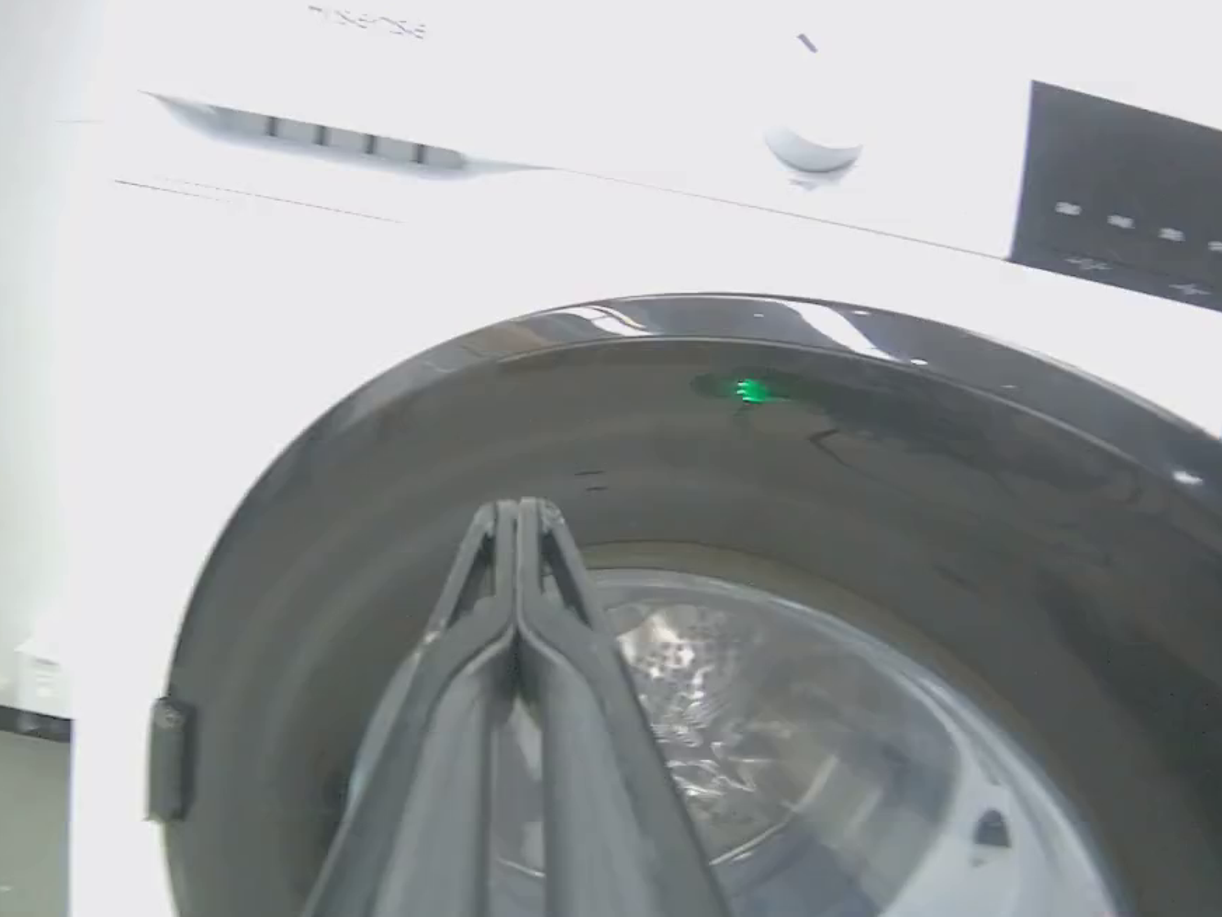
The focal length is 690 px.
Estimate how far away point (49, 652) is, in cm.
95.3
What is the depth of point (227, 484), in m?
0.324
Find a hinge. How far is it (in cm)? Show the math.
Pixel: (170, 756)
Opposite edges: (166, 822), (171, 700)
Span in the image = sqrt((171 - 166)**2 + (822 - 700)**2) = 122 px
Physical span ~ 6.0 cm
Depth = focal length * physical span / span in the image = 690 * 6.0 / 122 = 33.9 cm
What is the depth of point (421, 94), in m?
0.268
